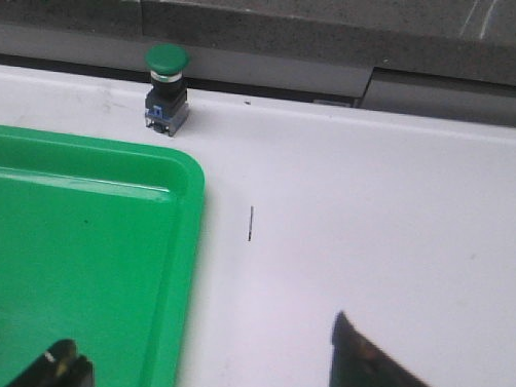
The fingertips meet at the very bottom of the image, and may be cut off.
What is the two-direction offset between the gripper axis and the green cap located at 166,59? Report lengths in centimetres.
Left 3.4 cm; up 5.9 cm
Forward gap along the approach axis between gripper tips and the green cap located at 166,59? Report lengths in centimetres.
Approx. 36.7 cm
